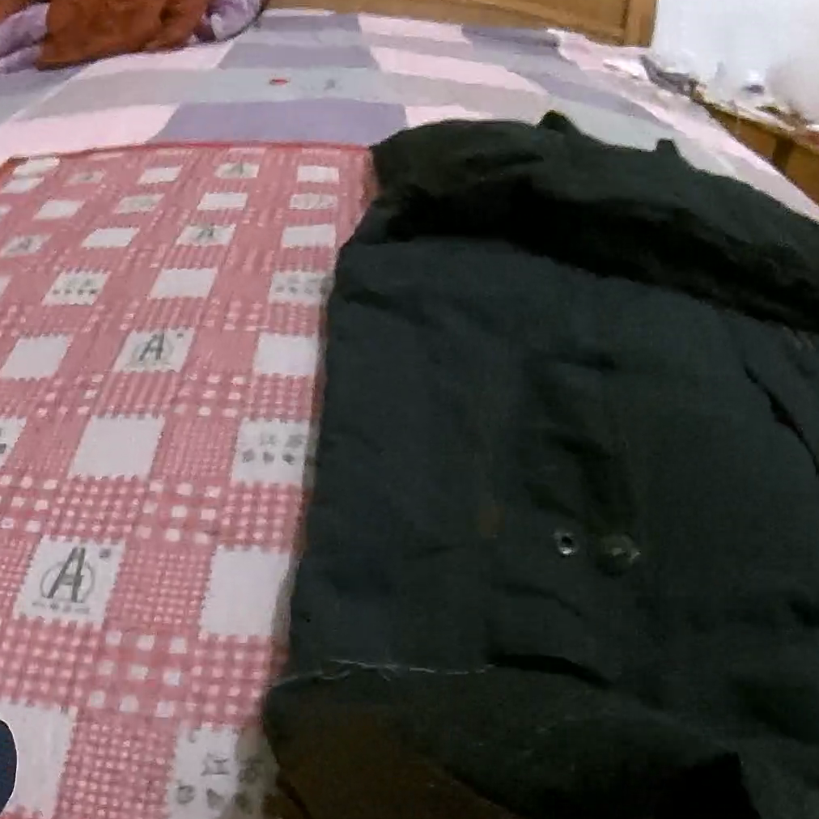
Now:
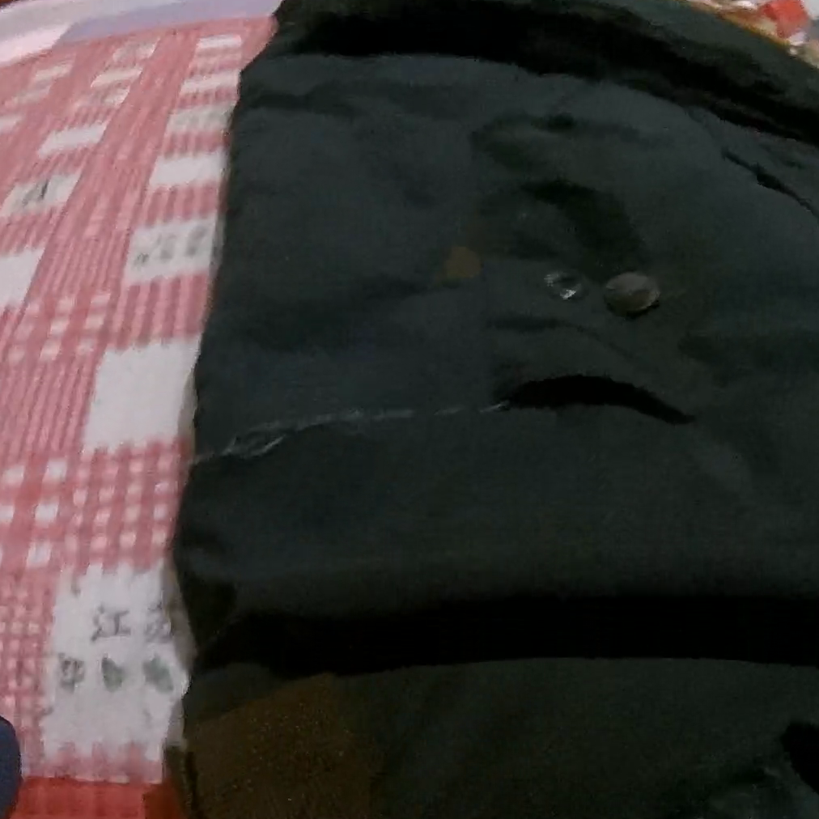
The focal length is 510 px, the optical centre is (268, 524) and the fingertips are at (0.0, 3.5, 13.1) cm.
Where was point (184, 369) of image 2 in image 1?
[277, 579]
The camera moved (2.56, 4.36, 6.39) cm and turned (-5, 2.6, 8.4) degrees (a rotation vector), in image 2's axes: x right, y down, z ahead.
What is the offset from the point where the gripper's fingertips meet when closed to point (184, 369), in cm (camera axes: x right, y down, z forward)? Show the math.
In image 1: (277, 579)
Lens distortion: small
Without the rotation = (277, 579) rotated by (5, -2.6, -8.4) degrees = (259, 534)
Shift in y = 534 - 369 = 165 px
Pixels from centre = 534 - 524 = 10 px
Depth = (focal length * move down - pixels from centre * move ahead) / shift = (510 * 4.36 - 10 * 6.39) / 165 = (2223.6 - 63.9) / 165 = 2159.7 / 165 = 13.1 cm
Right of the camera ≈ -2.3 cm
Down from the camera ≈ -4.2 cm
Offset = (right, down, depth) - fingertips = (-2.3, -4.2, 13.1) - (0.0, 3.5, 13.1) = (-2.3, -7.7, 0.0) cm
Between the fingers? no
